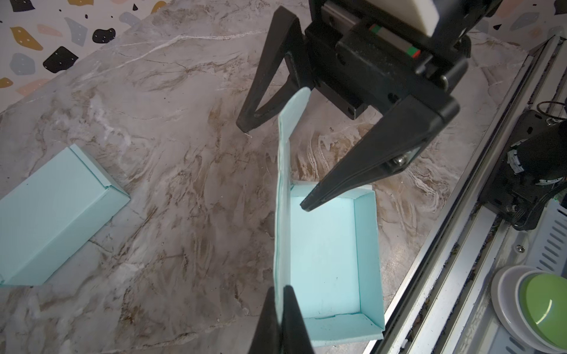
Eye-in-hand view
Does this frame include the paper box? Yes or no?
Answer: Yes
Measure the surface at (x=480, y=240) to the surface at (x=211, y=158), straight line. Give it in centimetres. Use a full sentence.
Answer: A string stretched from the surface at (x=480, y=240) to the surface at (x=211, y=158) would measure 41.7 centimetres.
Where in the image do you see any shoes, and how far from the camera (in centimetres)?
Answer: I can't find the shoes in this picture.
